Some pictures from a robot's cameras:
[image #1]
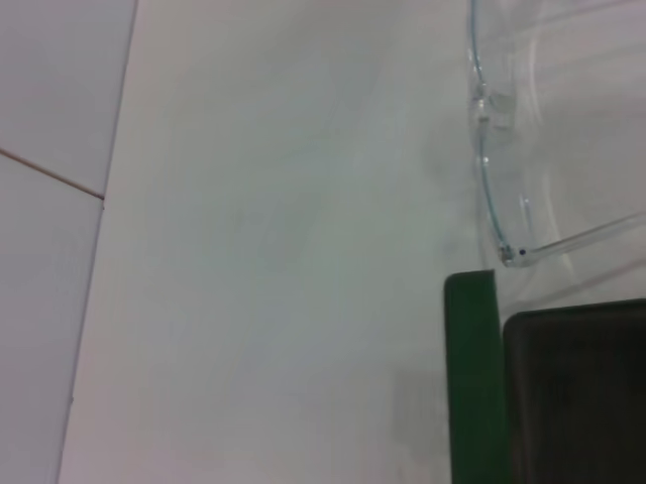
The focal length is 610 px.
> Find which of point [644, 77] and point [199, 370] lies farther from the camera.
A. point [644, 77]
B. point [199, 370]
B
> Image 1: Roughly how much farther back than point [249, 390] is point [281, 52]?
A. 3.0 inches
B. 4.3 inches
A
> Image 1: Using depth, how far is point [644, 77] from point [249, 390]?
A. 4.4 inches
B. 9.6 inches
B
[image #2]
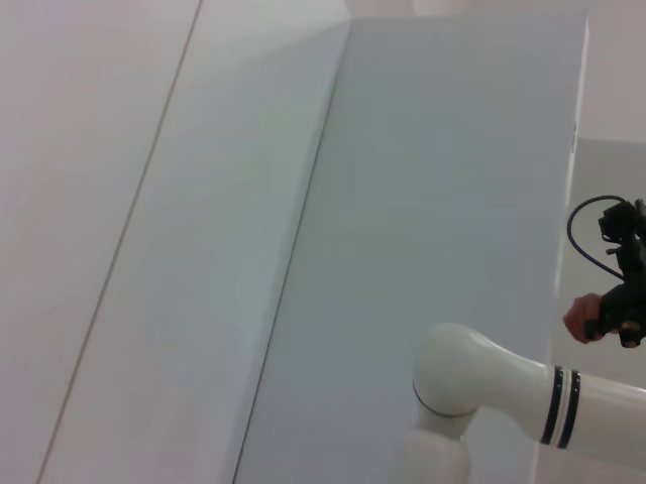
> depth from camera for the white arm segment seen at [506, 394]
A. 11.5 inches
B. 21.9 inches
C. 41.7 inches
B
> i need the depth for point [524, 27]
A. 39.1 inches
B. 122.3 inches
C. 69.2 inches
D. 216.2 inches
A
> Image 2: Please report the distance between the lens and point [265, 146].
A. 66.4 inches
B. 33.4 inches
B
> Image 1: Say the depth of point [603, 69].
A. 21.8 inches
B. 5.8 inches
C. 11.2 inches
C
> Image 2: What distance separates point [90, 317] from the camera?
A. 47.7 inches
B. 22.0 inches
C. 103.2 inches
B
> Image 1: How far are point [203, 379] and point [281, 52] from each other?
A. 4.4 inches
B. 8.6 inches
B
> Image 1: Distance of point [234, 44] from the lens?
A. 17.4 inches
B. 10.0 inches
A
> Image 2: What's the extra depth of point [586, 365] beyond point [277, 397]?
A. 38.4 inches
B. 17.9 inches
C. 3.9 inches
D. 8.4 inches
A
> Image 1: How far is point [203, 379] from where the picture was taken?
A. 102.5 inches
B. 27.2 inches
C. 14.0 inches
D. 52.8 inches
C
